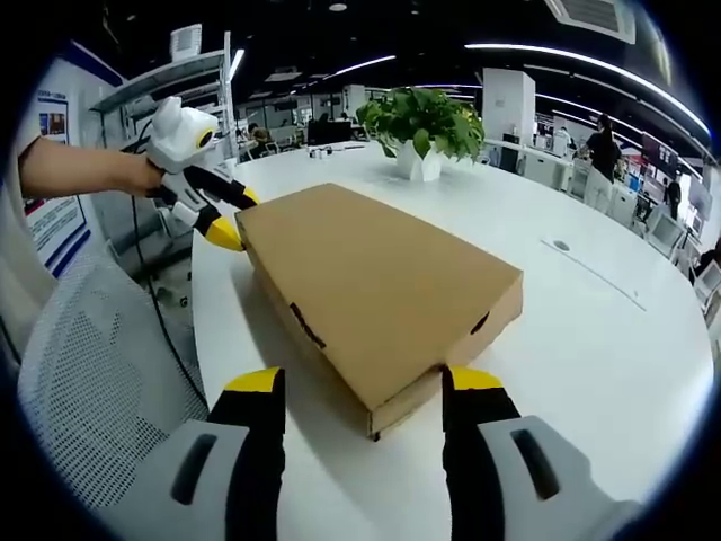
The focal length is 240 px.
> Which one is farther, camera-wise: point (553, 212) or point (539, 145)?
point (539, 145)
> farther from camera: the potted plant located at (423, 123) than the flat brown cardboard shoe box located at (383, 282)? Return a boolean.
true
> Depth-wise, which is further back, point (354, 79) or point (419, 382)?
point (354, 79)
